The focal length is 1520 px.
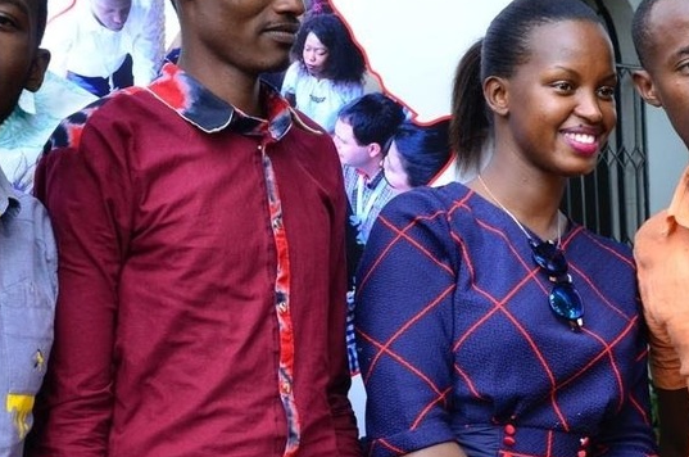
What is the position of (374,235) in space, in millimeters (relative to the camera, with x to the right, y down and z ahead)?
(48, 12, 2493)

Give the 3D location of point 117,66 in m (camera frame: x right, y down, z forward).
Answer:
(-0.52, -0.37, 3.50)

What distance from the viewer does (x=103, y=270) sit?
219 centimetres

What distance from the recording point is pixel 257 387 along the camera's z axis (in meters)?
2.20

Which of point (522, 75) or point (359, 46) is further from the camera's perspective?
point (359, 46)

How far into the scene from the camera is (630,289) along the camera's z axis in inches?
100

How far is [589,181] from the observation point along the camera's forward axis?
8648mm

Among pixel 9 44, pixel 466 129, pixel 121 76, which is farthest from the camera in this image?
pixel 121 76

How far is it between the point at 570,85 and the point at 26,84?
0.87 meters

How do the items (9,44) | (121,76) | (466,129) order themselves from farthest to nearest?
1. (121,76)
2. (466,129)
3. (9,44)

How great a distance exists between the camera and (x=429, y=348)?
236cm

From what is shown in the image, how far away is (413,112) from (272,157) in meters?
1.23

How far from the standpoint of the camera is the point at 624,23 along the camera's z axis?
367 inches

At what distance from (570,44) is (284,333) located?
2.27ft

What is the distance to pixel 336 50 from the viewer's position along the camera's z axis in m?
3.59

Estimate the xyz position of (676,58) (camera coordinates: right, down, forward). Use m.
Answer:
(0.54, -0.28, 2.49)

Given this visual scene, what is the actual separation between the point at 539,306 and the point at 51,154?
0.80 meters

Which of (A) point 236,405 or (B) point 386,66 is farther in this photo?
(B) point 386,66

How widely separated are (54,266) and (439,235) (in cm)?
63

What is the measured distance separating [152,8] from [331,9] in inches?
16.6

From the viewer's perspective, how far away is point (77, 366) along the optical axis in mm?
2155

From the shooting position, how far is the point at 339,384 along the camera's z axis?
2389mm
